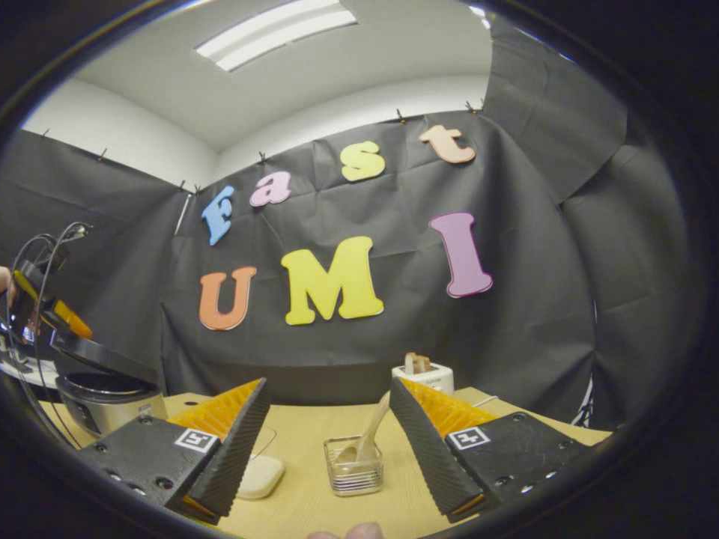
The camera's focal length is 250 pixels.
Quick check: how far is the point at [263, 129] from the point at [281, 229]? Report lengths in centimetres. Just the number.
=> 209.0
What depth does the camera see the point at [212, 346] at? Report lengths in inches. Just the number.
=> 34.1
